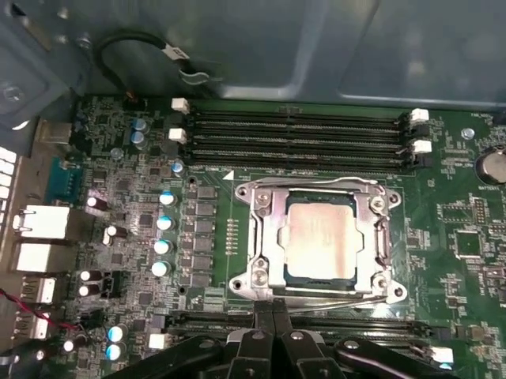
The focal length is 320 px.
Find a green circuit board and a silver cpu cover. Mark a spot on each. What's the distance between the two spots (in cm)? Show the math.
Green circuit board: pixel (448, 223), depth ≈ 19.2 cm
Silver cpu cover: pixel (322, 241), depth ≈ 18.1 cm
Difference across the image ≈ 8.2 cm
Depth difference = 19.2 − 18.1 = 1.1 cm
Straight-line distance = √(difference across the image² + depth difference²) = √(8.2² + 1.1²) = 8.3 cm
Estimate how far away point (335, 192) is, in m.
0.19
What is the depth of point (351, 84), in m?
0.19
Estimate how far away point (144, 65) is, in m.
0.18
